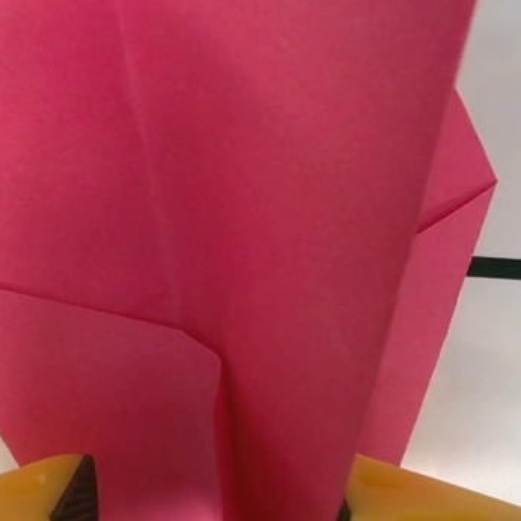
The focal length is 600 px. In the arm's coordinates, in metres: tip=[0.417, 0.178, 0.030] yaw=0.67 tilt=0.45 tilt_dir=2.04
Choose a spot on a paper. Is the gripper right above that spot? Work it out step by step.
Paper: at (161, 258)
Going straight down, the gripper lands at: (193, 462)
Offset right in the picture ≈ -0.005 m
Offset up in the picture ≈ 0.036 m
Picture right, in the arm's axes = (cos(yaw), sin(yaw)) = (cos(0.67), sin(0.67)) = (0.784, 0.621)
Picture up, in the arm's axes = (-sin(yaw), cos(yaw)) = (-0.621, 0.784)
Move = offset right × picture right + offset up × picture up = -0.005 × (0.784, 0.621) + 0.036 × (-0.621, 0.784) = (-0.026, 0.025) m
New position = tip + move = (0.417, 0.178) + (-0.026, 0.025) = (0.391, 0.203) m
Distance to move = √((-0.026)² + 0.025²) = 0.036 m
Lined up (within 0.02 m)? 0.036 ≥ 0.02, so no
